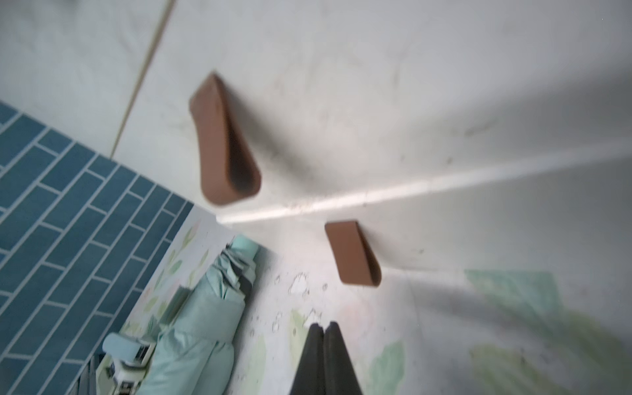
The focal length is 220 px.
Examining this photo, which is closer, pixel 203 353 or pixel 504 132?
pixel 504 132

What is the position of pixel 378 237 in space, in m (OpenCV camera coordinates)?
(0.031, 0.016, 0.117)

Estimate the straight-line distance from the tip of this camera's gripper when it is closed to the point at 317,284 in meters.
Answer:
0.09

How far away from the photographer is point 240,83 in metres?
0.06

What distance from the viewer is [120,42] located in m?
0.06

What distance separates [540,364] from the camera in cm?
8.9

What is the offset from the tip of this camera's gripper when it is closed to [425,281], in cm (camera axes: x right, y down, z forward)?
(6.2, -0.9, 3.6)

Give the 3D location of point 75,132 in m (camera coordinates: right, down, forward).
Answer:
(-0.131, -0.036, 0.119)

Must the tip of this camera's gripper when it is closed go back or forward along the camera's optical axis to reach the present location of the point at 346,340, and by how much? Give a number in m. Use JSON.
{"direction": "forward", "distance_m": 0.051}

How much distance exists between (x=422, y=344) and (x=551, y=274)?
0.216 ft

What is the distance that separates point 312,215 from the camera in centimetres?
11.6

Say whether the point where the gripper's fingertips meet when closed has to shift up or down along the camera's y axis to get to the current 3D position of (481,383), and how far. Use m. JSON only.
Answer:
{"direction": "down", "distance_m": 0.022}

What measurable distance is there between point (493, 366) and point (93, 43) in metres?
0.18

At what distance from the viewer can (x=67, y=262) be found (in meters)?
0.47

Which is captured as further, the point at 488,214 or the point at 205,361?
the point at 205,361

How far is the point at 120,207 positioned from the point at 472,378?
0.71 m

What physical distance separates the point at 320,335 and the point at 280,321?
0.12m

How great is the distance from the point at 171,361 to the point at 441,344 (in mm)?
195

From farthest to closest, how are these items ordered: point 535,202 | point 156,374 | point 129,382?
1. point 129,382
2. point 156,374
3. point 535,202

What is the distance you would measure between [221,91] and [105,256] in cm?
66.8

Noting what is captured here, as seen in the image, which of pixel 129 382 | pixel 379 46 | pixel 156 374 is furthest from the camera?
pixel 129 382

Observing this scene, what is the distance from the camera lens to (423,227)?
0.10 metres

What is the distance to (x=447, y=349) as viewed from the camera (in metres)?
0.11

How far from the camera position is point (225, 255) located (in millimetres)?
225

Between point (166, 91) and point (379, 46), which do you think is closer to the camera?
point (379, 46)

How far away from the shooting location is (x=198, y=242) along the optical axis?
16.63 inches

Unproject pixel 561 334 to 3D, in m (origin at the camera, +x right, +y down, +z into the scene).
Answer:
(0.098, 0.049, 0.089)
